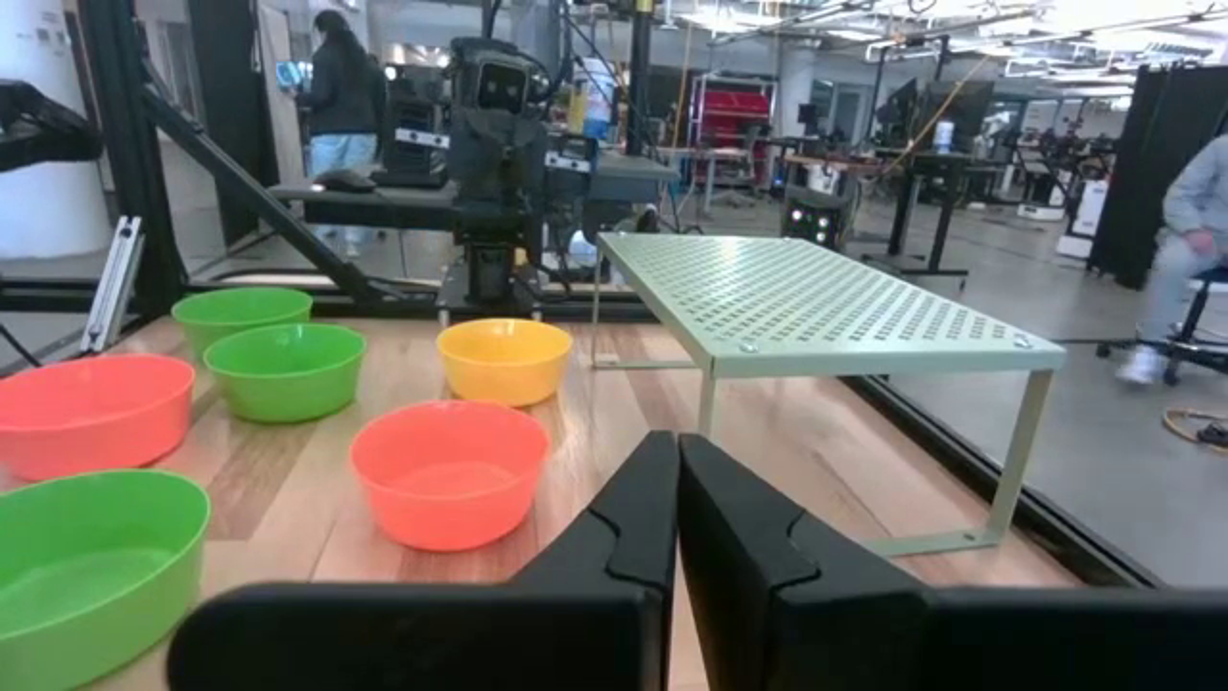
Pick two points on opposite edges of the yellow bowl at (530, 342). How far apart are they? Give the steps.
Physical size ≈ 10.1 cm
Edges: (444, 362), (565, 362)
Size in pixels = 565 − 444 = 121 px
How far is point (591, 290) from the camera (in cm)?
83.5
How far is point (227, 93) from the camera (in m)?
3.785
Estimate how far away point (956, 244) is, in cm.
488.0
